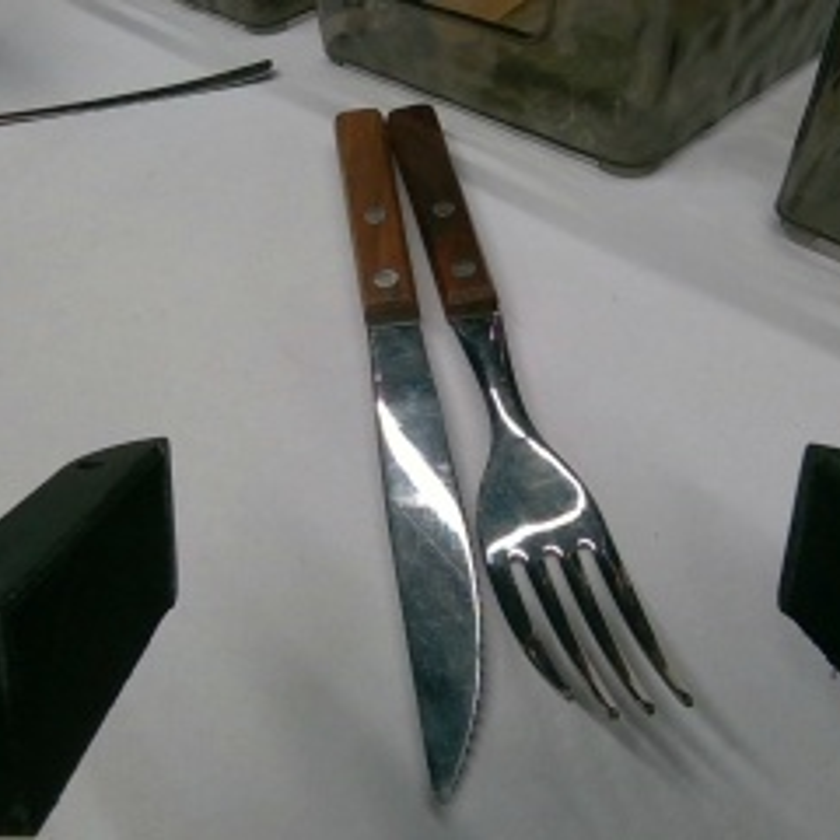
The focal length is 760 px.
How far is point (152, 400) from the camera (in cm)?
18.0
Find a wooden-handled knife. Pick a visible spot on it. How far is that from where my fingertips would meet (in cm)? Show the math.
Where the fingertips would meet: at (461, 464), depth ≈ 11.2 cm
Wooden-handled knife: at (421, 509), depth ≈ 14.9 cm
Forward = object depth - fingertip depth = 14.9 - 11.2 = 3.7 cm
Right of the fingertips ≈ -0.5 cm
Down from the fingertips ≈ 1.1 cm
Straight-line distance = √(forward² + right² + down²) = √(3.7² + (-0.5)² + 1.1²) = 3.9 cm
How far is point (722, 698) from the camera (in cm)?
12.0
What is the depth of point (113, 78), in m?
0.310
